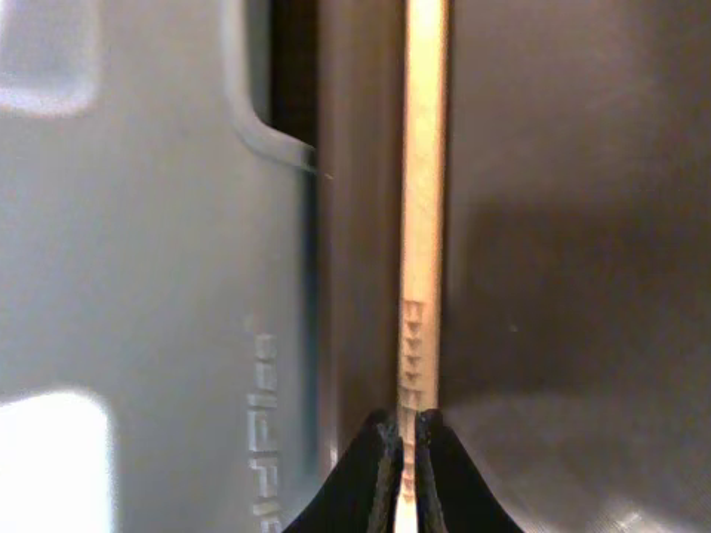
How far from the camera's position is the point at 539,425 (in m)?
0.090

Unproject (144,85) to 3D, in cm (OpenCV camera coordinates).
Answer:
(-2.9, -2.5, 6.9)

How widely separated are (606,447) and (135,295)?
0.275 feet

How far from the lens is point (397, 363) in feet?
0.327

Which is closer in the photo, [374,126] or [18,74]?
[18,74]

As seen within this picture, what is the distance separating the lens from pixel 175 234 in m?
0.074

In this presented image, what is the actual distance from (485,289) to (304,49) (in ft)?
0.217

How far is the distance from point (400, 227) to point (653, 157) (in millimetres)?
48

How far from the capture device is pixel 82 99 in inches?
2.45

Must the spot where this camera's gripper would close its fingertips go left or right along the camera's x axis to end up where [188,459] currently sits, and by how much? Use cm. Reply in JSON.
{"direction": "left", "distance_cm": 3.4}

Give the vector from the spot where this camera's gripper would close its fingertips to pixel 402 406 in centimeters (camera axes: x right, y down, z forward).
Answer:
(0.2, -0.5, 0.5)

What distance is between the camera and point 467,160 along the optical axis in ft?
0.309

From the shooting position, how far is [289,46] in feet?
0.362

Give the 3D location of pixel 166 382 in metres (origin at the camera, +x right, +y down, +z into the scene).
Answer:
(-0.027, 0.017, 0.073)

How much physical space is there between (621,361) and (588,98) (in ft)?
0.158

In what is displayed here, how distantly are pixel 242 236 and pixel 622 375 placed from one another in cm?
7.2

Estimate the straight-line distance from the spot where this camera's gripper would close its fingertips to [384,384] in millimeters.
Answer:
11

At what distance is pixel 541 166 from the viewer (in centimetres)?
8.8

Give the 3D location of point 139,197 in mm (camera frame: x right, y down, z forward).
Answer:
(-29, -9, 69)

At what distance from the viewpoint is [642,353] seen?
0.081 m

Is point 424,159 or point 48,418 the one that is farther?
point 424,159

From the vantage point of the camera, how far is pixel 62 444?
2.47 inches

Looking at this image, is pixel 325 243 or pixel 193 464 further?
pixel 325 243
